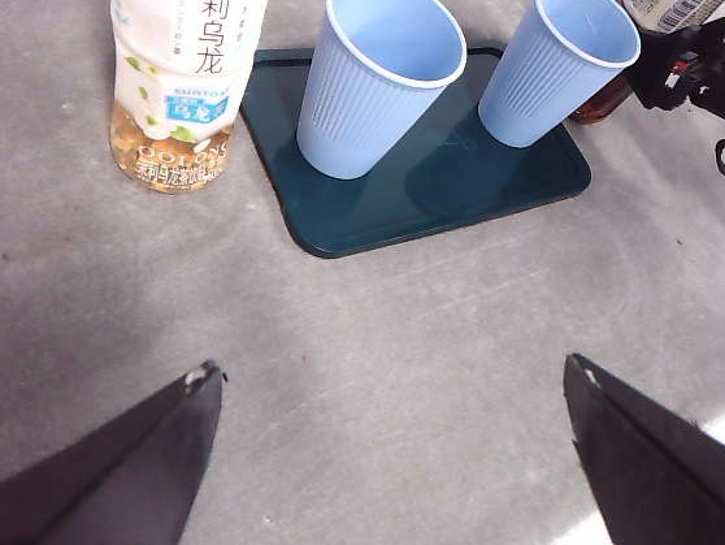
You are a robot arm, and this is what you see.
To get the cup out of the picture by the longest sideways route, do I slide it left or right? Left
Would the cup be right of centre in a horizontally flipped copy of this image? No
